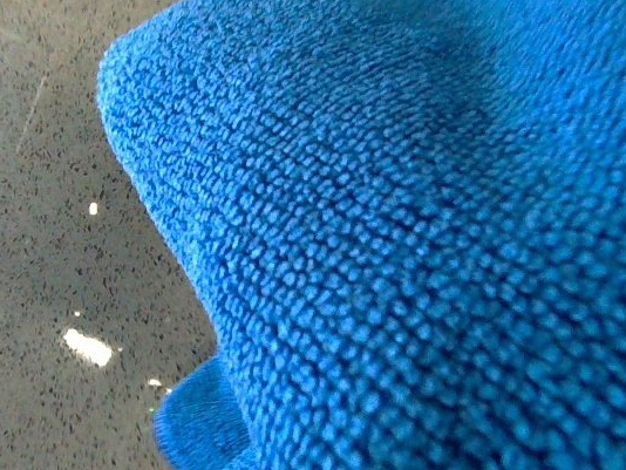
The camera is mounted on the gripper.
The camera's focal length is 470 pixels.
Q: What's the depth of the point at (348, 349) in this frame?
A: Roughly 6.4 cm.
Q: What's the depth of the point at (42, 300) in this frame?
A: Roughly 22.6 cm.
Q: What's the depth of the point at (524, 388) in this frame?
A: Roughly 5.8 cm.
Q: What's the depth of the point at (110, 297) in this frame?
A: Roughly 21.0 cm.
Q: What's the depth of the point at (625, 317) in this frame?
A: Roughly 6.0 cm.
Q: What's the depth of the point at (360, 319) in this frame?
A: Roughly 6.7 cm.
